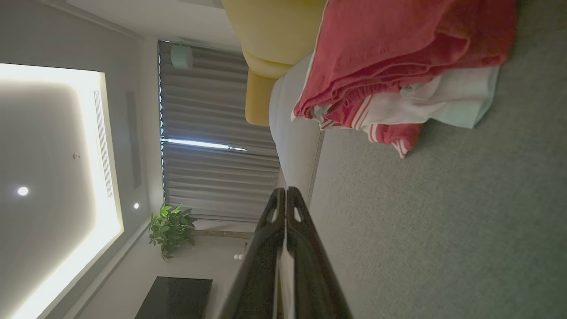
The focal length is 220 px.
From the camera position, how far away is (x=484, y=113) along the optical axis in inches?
4.64

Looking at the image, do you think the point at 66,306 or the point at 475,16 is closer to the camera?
the point at 475,16

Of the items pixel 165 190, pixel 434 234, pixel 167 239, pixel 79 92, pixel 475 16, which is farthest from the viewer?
pixel 165 190

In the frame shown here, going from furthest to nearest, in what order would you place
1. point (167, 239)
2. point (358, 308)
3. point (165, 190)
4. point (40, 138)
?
point (165, 190) > point (167, 239) > point (40, 138) > point (358, 308)

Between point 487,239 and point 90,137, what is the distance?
3265mm

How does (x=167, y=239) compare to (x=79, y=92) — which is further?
(x=167, y=239)

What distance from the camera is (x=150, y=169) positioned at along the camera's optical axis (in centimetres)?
372.2

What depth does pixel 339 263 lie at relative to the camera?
0.859 ft

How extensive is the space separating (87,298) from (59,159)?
5.300ft

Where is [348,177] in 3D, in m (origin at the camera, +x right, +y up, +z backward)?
(0.078, 0.000, -0.265)

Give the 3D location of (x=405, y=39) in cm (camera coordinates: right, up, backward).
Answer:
(6.7, 7.6, -11.7)

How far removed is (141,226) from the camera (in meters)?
3.76

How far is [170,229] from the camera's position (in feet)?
10.36

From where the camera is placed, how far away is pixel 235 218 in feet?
13.81

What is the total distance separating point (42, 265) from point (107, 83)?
81.56 inches

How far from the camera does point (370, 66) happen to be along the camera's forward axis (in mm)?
130

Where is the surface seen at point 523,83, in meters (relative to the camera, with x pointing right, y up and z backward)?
(0.119, 0.047, -0.101)

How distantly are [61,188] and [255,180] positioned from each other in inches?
100.24

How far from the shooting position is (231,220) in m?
4.22

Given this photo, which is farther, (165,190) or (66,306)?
(165,190)

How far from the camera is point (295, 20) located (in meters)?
0.56

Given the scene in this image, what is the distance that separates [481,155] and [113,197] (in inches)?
143.17

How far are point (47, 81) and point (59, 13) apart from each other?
62.9 centimetres
